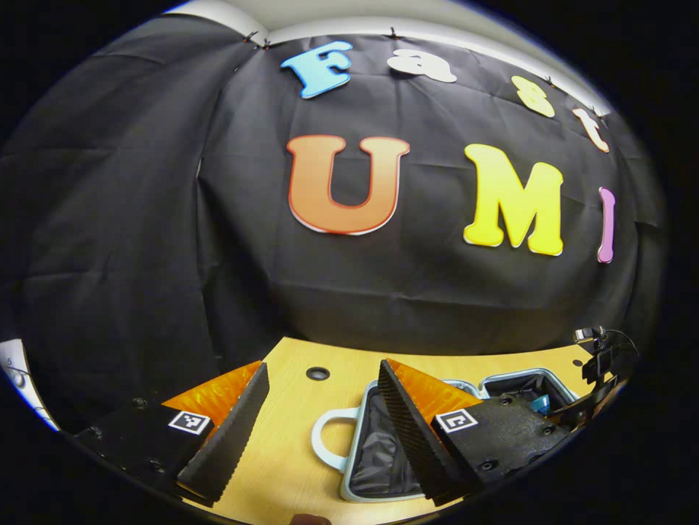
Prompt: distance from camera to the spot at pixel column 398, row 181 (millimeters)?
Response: About 486 millimeters from the camera.

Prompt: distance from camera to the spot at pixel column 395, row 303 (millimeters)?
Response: About 516 millimeters from the camera.

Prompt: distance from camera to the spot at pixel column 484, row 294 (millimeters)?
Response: About 487 millimeters from the camera.

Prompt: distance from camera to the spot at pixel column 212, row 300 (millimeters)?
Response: About 524 millimeters from the camera.

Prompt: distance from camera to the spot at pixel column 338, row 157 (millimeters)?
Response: About 494 millimeters from the camera.

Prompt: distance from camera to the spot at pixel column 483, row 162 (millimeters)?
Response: About 450 millimeters from the camera.

